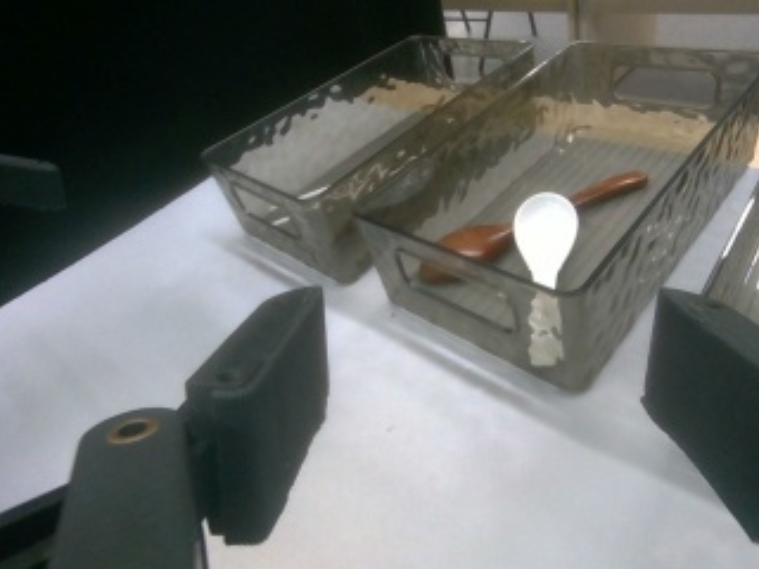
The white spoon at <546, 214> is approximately 4.2 cm in width.
